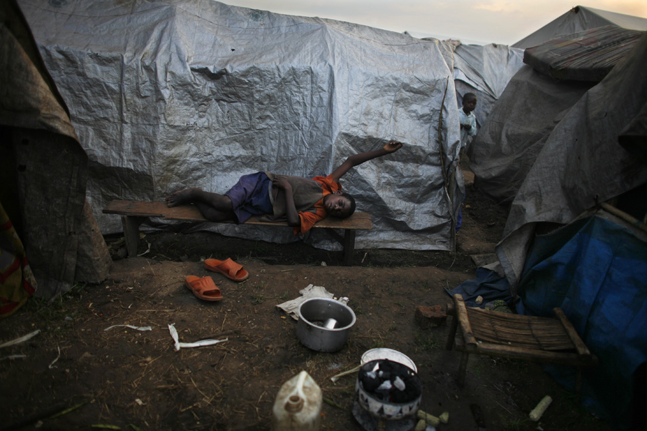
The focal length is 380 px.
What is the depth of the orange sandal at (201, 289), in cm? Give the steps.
Edges: (185, 277), (222, 298)
Physical span ≈ 36.2 cm
Apparent span = √((222 - 185)² + (298 - 277)²) = 43 px
Distance = focal length · physical span / apparent span = 380 · 36.2 / 43 = 319.9 cm
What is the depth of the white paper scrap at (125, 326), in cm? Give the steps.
Edges: (106, 327), (152, 327)
Physical span ≈ 32.9 cm
Apparent span = 152 - 106 = 46 px
Distance = focal length · physical span / apparent span = 380 · 32.9 / 46 = 271.8 cm
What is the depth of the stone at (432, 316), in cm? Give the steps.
Edges: (414, 315), (447, 315)
Physical span ≈ 27.4 cm
Apparent span = 447 - 414 = 33 px
Distance = focal length · physical span / apparent span = 380 · 27.4 / 33 = 315.5 cm
